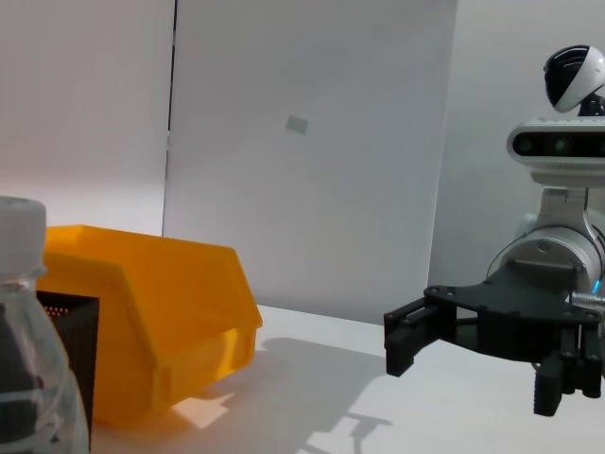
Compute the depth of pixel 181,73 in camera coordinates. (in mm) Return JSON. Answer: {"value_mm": 840}
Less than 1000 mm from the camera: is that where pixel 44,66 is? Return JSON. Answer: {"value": true}
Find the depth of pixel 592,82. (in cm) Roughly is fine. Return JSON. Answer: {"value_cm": 180}
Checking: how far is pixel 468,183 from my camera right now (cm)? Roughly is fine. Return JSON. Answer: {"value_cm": 248}
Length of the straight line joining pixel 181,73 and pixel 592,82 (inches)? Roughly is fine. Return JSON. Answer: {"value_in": 58}
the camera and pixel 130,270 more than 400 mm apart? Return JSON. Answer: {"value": true}
